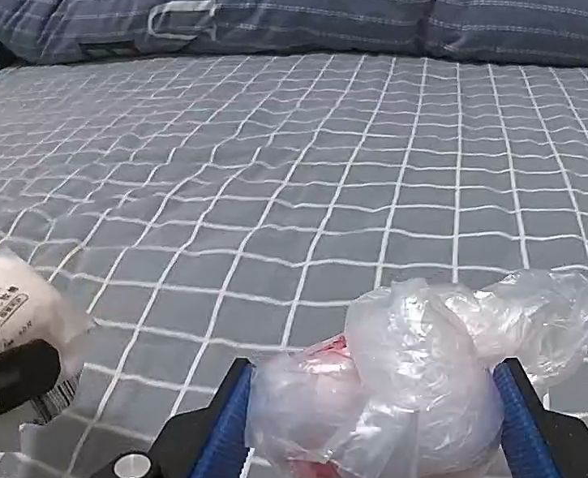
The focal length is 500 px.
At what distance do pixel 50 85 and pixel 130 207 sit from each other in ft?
1.987

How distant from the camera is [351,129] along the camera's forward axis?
1.729 ft

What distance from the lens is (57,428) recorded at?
249 millimetres

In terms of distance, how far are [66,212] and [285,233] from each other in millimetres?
225

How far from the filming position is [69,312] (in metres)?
0.172

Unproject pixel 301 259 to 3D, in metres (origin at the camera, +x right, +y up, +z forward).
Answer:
(0.005, -0.014, 0.344)

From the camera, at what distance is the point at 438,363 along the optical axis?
0.104 metres

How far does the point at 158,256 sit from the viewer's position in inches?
14.42

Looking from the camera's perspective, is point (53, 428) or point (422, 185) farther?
point (422, 185)

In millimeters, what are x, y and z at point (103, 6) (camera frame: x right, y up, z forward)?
(-387, 445, 851)

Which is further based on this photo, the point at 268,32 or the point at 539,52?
the point at 268,32

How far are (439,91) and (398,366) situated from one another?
0.589 meters

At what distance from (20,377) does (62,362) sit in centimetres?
2.2

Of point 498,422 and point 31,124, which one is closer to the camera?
point 498,422

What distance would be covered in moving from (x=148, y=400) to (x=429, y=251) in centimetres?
20.6

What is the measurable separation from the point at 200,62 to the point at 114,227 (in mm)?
515

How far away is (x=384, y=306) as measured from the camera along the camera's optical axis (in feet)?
0.397

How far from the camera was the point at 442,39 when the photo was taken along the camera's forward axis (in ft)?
2.299

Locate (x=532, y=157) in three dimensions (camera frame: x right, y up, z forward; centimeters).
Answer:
(22.8, 8.1, 44.0)

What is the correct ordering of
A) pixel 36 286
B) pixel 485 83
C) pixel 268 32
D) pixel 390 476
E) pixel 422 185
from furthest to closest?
pixel 268 32, pixel 485 83, pixel 422 185, pixel 36 286, pixel 390 476

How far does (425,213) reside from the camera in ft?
1.223

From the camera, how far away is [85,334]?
174 millimetres

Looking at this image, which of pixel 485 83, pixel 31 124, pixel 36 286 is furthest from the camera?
pixel 31 124
